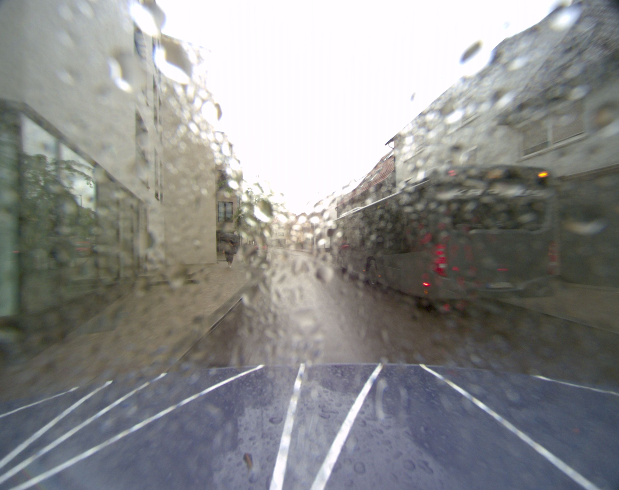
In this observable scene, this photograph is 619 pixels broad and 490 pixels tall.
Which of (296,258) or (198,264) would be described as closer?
(198,264)

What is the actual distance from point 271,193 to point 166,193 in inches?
275

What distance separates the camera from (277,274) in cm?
1249

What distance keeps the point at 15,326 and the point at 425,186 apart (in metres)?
7.07

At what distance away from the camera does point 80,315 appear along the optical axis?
14.0ft

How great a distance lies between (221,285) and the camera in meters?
8.83

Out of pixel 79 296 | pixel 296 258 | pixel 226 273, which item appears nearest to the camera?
pixel 79 296

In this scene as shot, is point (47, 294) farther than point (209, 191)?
No

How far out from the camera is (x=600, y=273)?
6678 mm

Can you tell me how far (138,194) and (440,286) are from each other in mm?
9772

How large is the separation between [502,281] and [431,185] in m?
2.26

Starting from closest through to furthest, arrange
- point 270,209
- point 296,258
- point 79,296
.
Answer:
point 79,296, point 270,209, point 296,258

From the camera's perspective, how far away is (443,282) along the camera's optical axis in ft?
14.6

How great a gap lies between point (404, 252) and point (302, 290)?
3.60 m

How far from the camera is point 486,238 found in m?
4.46

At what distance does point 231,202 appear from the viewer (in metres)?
26.5

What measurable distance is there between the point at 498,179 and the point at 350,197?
68.8ft

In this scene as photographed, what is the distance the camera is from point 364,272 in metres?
8.25

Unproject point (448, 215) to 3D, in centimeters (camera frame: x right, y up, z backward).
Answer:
(258, 55, -441)

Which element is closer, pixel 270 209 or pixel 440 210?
pixel 440 210

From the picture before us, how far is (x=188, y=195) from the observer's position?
13.9 metres

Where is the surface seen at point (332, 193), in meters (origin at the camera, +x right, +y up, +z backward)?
(3.50, 8.15, -37.06)

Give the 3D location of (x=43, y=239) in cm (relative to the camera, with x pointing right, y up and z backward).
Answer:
(-456, 9, -384)
